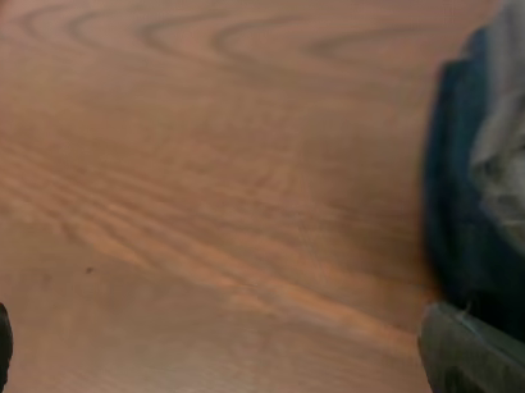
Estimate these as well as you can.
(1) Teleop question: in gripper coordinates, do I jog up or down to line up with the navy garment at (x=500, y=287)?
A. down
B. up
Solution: A
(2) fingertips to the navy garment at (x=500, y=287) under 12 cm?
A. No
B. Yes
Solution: A
